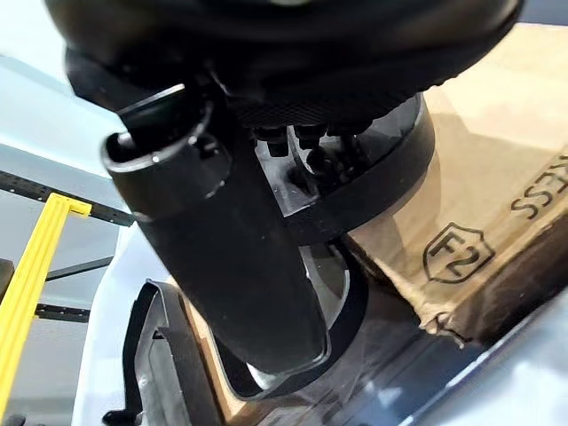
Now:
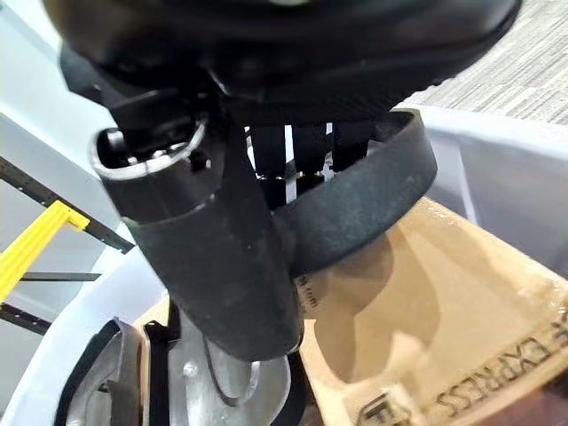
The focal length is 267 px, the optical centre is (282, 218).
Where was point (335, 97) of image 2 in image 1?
on the gripper
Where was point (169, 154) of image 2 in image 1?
moved
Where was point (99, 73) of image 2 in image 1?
on the gripper
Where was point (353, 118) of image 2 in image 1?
on the gripper
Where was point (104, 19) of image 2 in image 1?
on the gripper
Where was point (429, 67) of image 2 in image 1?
on the gripper
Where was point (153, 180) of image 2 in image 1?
on the gripper
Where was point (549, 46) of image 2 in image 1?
out of view
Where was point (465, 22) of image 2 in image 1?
on the gripper
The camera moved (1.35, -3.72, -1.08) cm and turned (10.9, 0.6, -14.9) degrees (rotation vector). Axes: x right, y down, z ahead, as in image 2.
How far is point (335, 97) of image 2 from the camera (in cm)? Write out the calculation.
Match in image 1: it moves with the camera, so can't triangulate
Estimated depth ≈ 6.2 cm
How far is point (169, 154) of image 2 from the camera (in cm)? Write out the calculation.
Match in image 1: it moved, so can't triangulate
Estimated depth ≈ 5.7 cm
